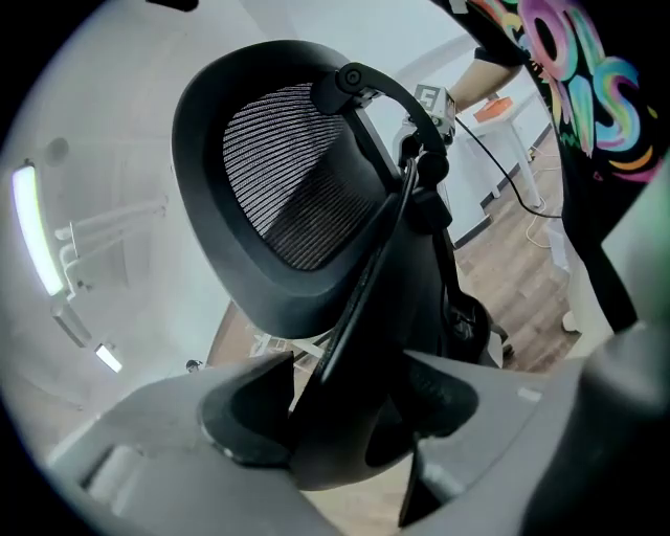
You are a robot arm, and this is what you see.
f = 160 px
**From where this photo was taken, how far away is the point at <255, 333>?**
2.14 m

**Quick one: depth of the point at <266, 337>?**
1.93 m

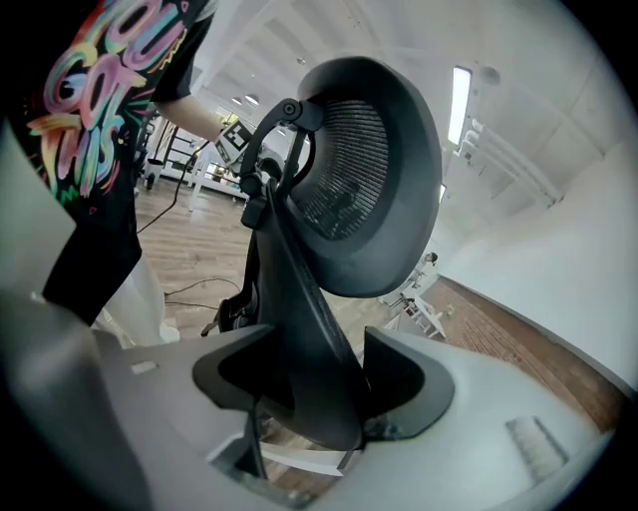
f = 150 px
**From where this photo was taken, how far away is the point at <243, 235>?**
1.78 m

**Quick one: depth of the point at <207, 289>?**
0.95 m

